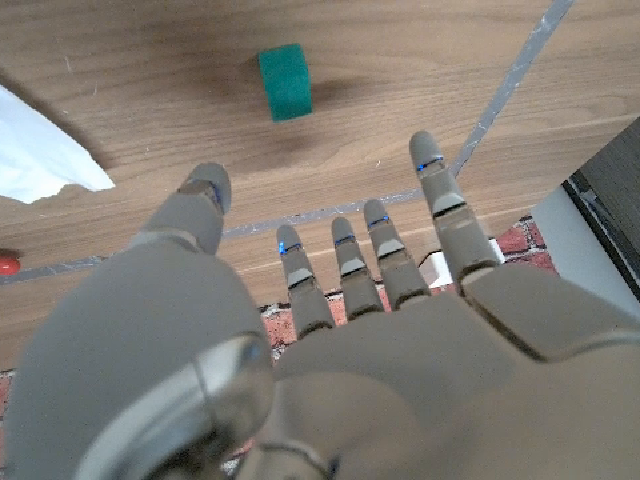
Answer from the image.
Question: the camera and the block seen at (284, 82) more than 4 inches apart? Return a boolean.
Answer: True

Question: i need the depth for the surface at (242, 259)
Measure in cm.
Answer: It's 38 centimeters away.

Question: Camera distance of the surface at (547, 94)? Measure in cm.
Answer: Close to 26 centimeters.

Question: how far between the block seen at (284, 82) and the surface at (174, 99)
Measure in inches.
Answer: ~3 inches

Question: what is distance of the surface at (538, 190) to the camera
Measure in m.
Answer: 0.42 meters, roughly.

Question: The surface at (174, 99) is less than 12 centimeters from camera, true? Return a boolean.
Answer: False

